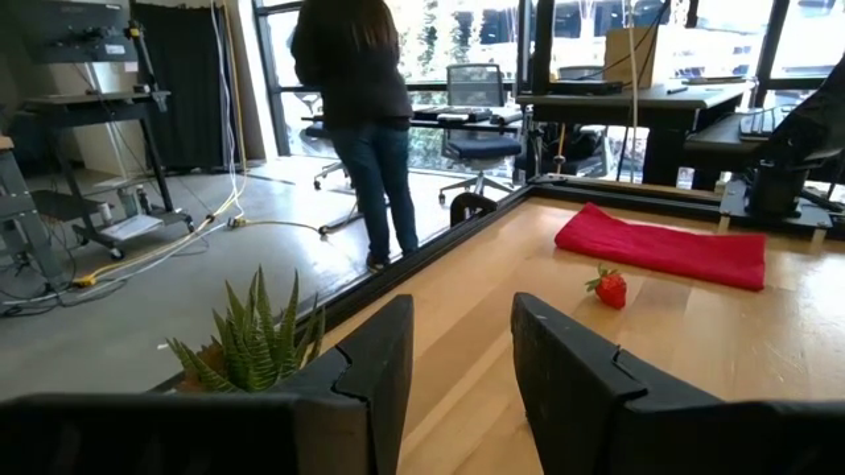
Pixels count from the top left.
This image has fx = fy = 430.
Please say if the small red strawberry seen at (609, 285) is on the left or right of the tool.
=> Should be right.
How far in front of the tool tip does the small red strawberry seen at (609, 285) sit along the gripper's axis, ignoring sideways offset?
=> 316 mm from the fingertips.
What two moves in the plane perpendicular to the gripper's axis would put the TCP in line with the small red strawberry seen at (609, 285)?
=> It's 184 mm to the right and 144 mm down in the gripper's frame.
